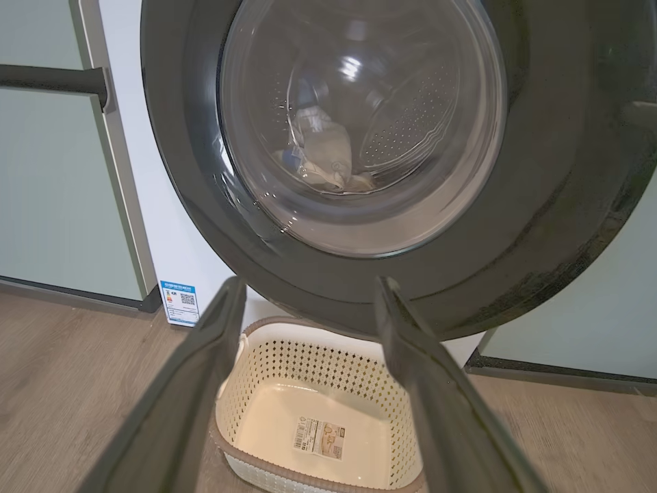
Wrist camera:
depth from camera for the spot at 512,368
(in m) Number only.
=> 0.667
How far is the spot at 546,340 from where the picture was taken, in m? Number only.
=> 0.581
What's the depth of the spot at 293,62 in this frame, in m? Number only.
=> 0.382
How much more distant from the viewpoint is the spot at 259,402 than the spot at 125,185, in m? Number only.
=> 0.096
